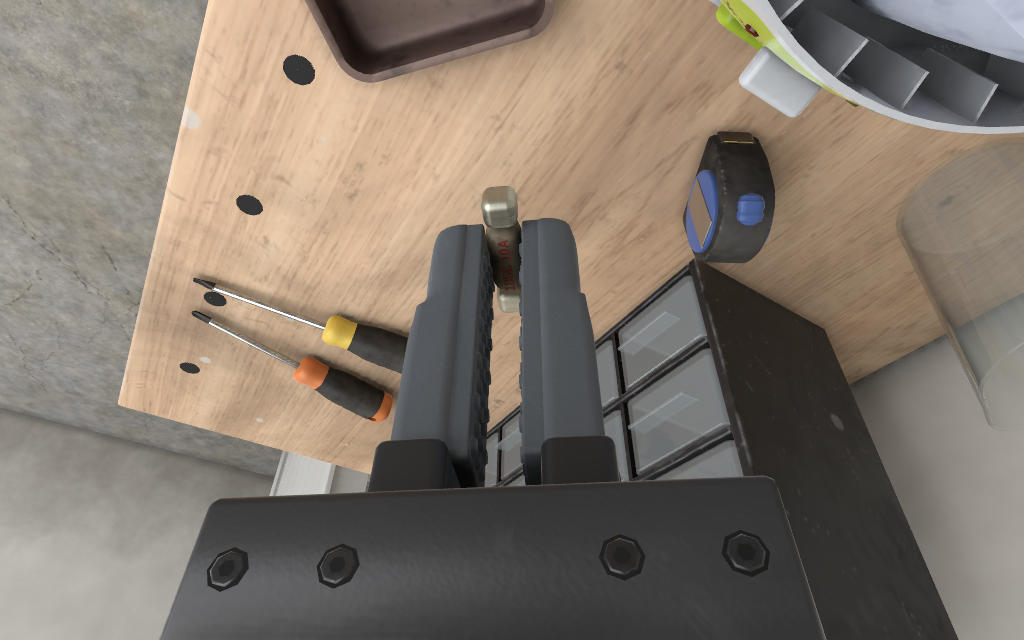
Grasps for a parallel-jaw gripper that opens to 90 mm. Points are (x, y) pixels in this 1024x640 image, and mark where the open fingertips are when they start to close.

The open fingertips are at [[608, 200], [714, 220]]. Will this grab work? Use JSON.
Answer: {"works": false, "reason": "finger_hits_object"}

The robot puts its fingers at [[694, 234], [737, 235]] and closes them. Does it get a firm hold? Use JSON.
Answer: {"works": false, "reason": "too_narrow"}

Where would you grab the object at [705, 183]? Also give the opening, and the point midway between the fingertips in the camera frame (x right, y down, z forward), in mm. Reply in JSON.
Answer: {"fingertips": [[671, 204], [780, 213]], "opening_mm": 72, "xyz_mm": [138, -71, 380]}

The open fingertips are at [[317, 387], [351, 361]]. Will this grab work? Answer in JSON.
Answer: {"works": true}

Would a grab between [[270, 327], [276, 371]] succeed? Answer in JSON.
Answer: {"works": false, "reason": "slips"}

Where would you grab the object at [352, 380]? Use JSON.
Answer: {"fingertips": [[287, 374], [317, 343]]}

